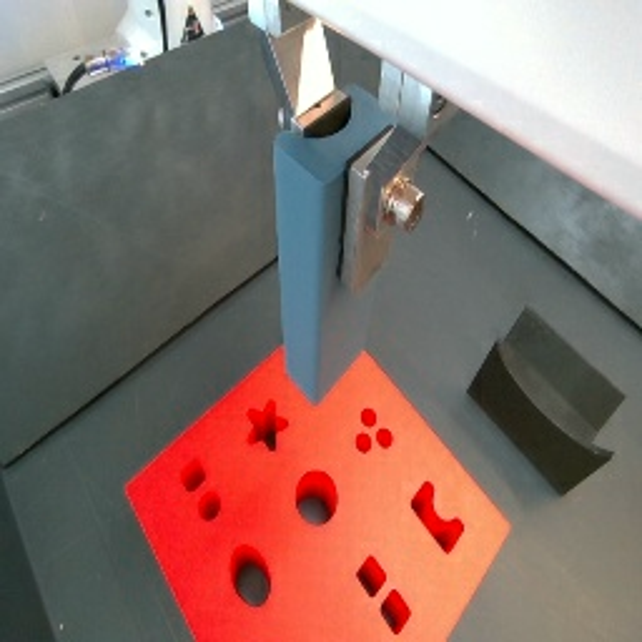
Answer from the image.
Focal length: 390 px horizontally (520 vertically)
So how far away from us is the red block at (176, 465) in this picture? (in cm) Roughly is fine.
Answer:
33 cm
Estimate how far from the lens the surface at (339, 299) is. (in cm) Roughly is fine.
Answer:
16 cm
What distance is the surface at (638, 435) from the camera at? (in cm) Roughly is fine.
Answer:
43 cm
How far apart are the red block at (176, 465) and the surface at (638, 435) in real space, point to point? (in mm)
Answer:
484 mm
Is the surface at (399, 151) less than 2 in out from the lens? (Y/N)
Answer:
N
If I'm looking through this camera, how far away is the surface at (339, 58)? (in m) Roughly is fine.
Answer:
0.65 m
